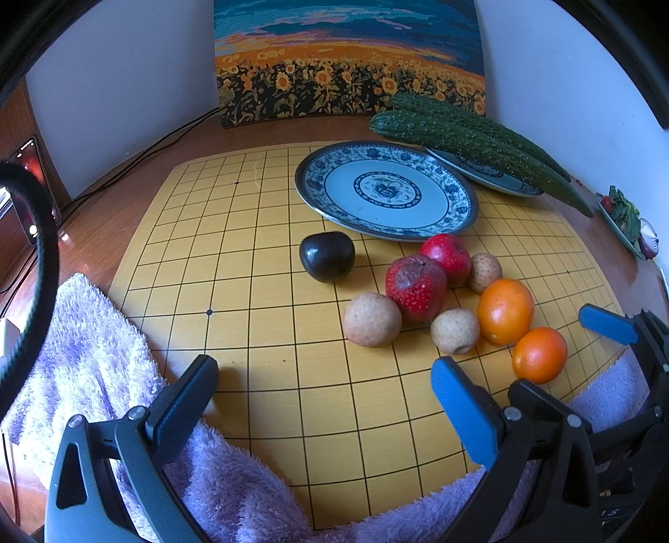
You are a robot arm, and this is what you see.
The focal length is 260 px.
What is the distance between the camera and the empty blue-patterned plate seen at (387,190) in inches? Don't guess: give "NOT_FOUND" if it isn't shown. 7.6 in
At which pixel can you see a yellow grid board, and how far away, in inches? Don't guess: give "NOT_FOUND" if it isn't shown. (251,293), 5.5 in
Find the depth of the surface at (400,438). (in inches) 3.7 in
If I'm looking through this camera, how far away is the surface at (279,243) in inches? 6.3 in
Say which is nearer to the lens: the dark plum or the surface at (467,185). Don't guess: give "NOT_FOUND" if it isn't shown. the dark plum
